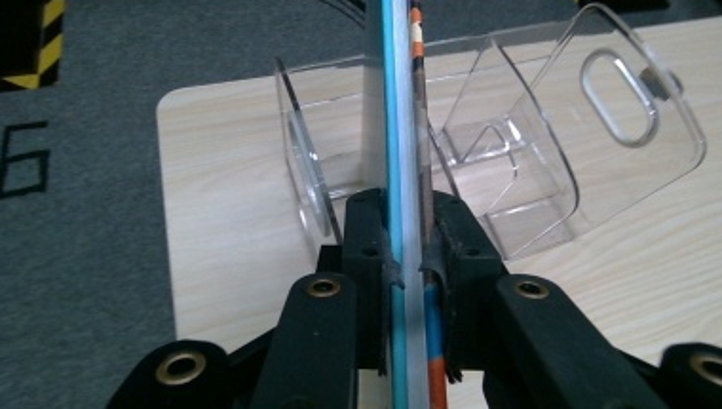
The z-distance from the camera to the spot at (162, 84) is 116.6 centimeters.
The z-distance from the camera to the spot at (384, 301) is 8.2 centimeters.
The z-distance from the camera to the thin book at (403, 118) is 9.8 centimeters.
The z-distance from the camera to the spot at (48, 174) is 101.9 centimeters.
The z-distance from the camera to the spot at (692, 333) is 35.1 centimeters.
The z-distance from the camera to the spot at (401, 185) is 9.2 centimeters.
